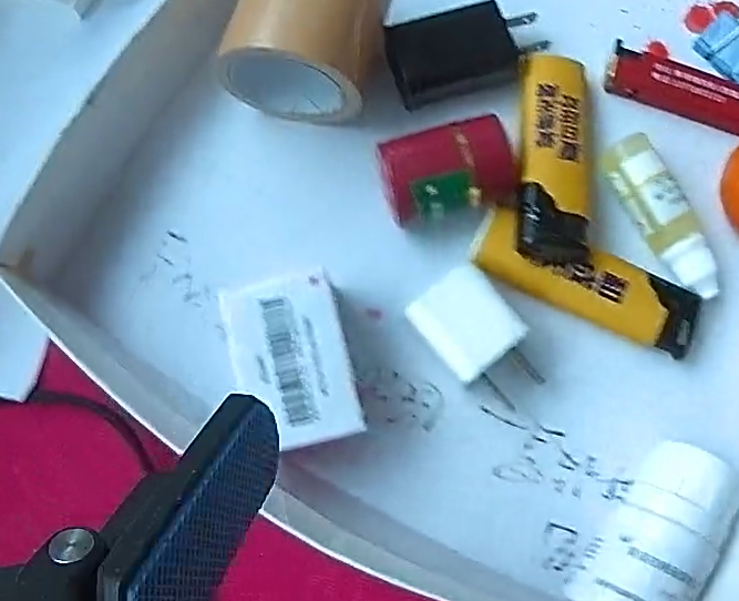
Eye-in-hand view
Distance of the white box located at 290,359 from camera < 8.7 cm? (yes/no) no
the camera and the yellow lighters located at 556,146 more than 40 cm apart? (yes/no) no
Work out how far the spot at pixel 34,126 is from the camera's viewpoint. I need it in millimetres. about 245 mm
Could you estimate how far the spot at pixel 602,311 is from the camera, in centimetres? about 21.0 cm
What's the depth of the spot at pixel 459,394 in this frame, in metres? about 0.218 m
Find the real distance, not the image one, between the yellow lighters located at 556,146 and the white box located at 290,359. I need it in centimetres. about 10.8 cm
